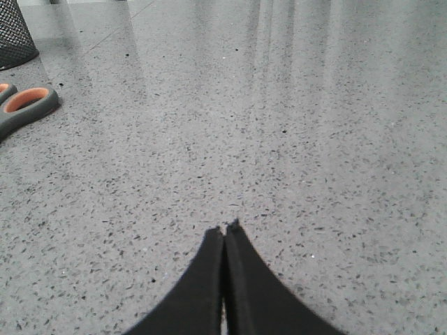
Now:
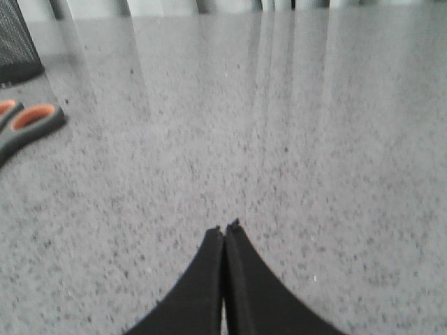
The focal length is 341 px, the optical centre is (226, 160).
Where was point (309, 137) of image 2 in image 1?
[307, 119]
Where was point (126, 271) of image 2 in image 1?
[121, 250]
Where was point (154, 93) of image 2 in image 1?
[151, 76]
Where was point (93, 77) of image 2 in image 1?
[89, 61]
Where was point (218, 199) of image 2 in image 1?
[216, 180]
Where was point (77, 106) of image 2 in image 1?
[72, 89]
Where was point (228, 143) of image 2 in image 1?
[225, 125]
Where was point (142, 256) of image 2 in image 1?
[137, 236]
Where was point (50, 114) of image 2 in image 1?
[44, 96]
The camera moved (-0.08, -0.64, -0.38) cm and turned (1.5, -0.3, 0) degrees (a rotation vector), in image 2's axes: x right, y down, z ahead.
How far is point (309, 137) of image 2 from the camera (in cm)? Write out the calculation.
In image 1: (307, 119)
Lens distortion: small
Without the rotation = (307, 119) rotated by (-1.5, 0.3, 0) degrees = (309, 128)
Disparity in y = 128 − 137 = -9 px, too small to triangulate
Depth ≈ 25.9 cm
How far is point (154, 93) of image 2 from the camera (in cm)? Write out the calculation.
In image 1: (151, 76)
Lens distortion: small
Without the rotation = (151, 76) rotated by (-1.5, 0.3, 0) degrees = (153, 85)
Disparity in y = 85 − 93 = -8 px, too small to triangulate
Depth ≈ 34.8 cm
